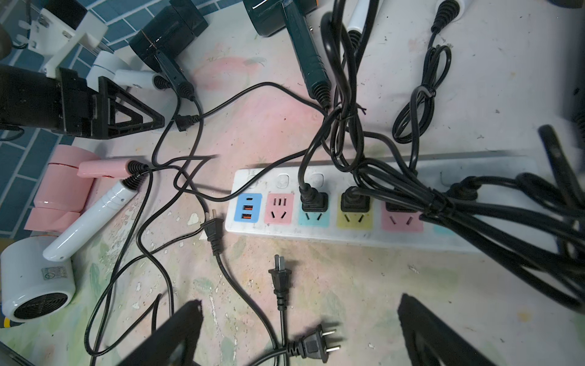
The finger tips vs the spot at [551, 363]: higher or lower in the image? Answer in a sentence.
The finger tips are higher in the image.
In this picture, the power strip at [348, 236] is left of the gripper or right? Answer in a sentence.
For alignment with the power strip at [348, 236], the direction of travel is right.
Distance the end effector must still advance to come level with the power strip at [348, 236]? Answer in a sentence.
To be level with the power strip at [348, 236], the gripper must still advance 4 inches.
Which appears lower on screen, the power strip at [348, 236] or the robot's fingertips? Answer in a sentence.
The robot's fingertips are lower in the frame.
